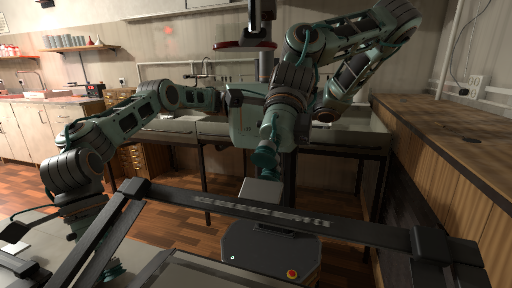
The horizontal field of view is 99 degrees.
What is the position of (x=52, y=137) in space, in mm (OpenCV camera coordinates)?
(-2267, -72, 2441)

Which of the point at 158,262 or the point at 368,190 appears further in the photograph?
the point at 368,190

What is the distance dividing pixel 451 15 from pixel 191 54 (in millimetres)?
2107

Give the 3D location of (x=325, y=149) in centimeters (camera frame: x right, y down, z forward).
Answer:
(38.7, 3.1, 122.0)

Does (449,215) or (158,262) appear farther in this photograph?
(449,215)

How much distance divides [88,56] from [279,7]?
2428 mm

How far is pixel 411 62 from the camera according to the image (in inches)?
65.64

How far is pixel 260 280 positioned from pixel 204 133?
44.48 inches

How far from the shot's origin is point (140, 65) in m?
2.495

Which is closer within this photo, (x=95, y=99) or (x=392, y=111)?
(x=392, y=111)

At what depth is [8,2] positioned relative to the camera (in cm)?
287.0

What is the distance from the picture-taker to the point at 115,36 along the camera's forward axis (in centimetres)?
248.3

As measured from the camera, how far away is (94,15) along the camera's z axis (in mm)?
2488

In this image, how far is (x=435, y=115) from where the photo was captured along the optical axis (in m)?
0.970

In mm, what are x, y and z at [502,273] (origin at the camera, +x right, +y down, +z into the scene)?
(442, 232, 392)

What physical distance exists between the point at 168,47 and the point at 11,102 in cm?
190.5

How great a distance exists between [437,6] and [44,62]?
4416 millimetres

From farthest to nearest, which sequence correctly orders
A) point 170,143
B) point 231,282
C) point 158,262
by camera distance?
point 170,143 > point 158,262 > point 231,282

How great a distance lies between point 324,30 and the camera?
40.4 cm

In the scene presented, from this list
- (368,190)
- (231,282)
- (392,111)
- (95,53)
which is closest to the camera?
(231,282)

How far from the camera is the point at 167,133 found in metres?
1.559

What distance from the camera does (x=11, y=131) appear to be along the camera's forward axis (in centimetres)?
268.0

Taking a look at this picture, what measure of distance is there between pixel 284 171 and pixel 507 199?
809 mm
